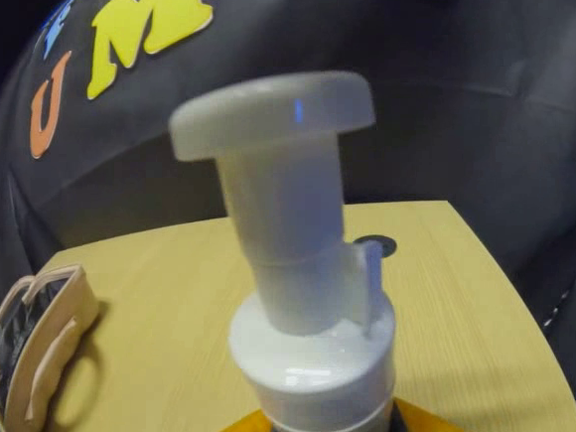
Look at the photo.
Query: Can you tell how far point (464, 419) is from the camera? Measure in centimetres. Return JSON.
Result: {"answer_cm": 16.8}
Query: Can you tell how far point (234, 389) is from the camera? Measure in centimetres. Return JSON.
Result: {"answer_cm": 24.0}
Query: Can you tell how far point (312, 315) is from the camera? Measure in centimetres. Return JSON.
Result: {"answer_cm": 7.5}
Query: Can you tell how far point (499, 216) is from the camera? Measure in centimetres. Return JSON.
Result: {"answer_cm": 57.1}
